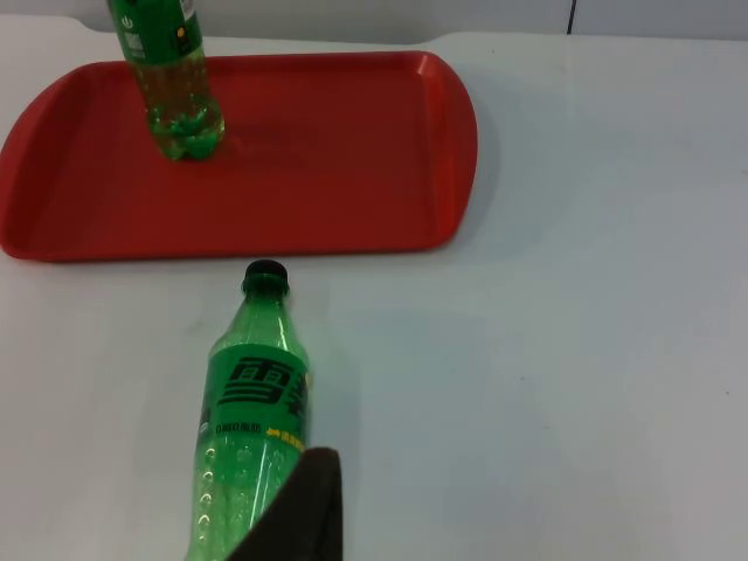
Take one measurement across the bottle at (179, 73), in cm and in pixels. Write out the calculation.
Real size ≈ 5.3 cm
Edge pixels: (138, 83), (205, 67)
Size in the image = √((205 − 138)² + (83 − 67)²) = 69 px
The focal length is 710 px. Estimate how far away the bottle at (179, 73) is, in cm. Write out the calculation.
Distance = focal length × real size ÷ size in the image = 710 × 5.3 ÷ 69 = 54.5 cm
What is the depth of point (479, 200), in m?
0.570
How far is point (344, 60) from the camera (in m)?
0.692
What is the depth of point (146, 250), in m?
0.533
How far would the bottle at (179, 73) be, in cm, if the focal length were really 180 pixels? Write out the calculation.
Distance = focal length × real size ÷ size in the image = 180 × 5.3 ÷ 69 = 13.8 cm
